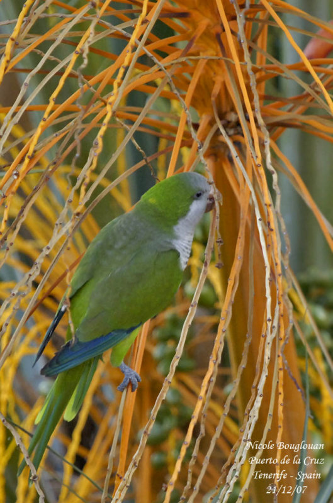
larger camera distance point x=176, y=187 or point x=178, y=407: Point x=178, y=407.
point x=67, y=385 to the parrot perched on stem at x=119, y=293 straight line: 3.6 inches.
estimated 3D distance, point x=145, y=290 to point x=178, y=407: 9.9 inches.
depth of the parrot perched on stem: 26.0 inches.
